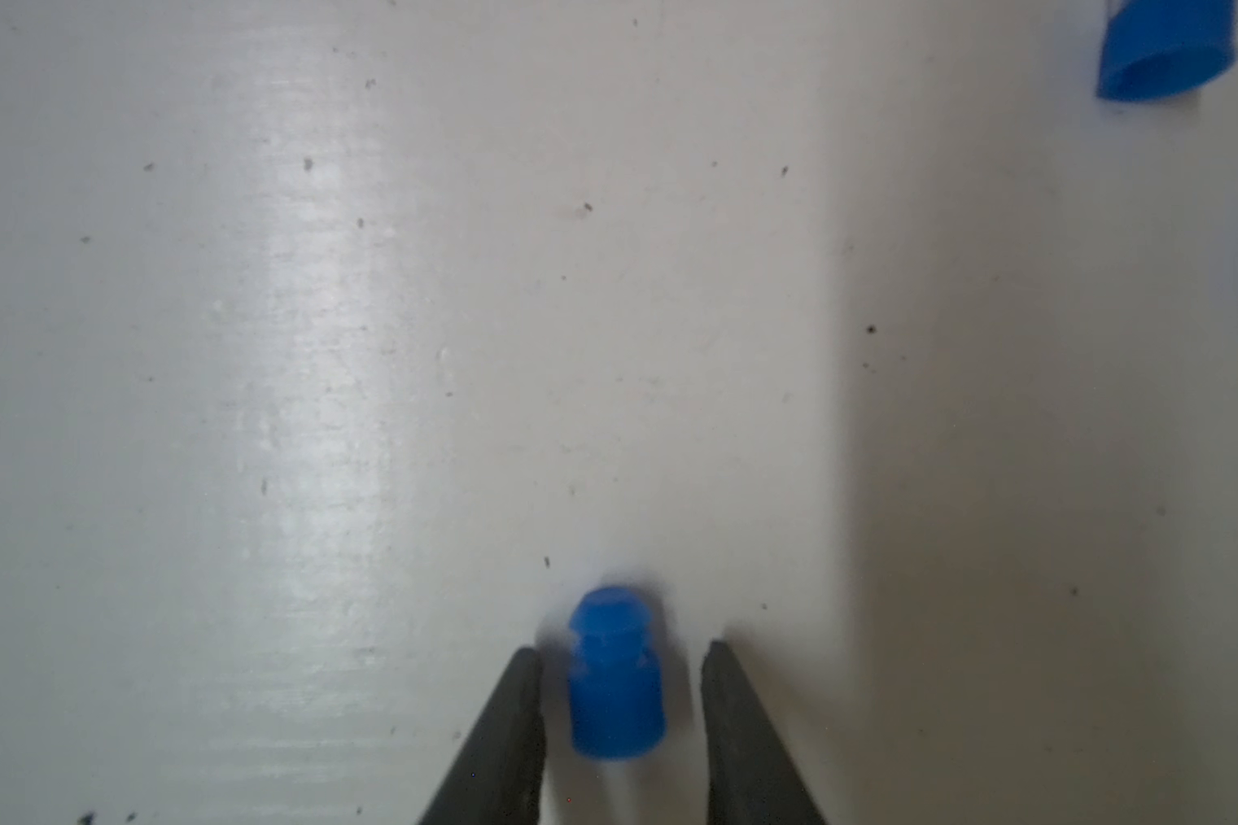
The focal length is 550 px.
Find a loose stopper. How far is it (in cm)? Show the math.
Location: (615, 678)
Endpoints: (568, 676), (661, 669)
Size in pixels = √((661 - 568)² + (676 - 669)²) = 93 px
Physical size ≈ 1.5 cm
Depth = focal length × physical size / size in pixels = 550 × 1.5 / 93 = 8.9 cm
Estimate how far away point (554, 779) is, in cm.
9.9
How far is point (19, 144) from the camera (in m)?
0.092
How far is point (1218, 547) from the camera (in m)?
0.101
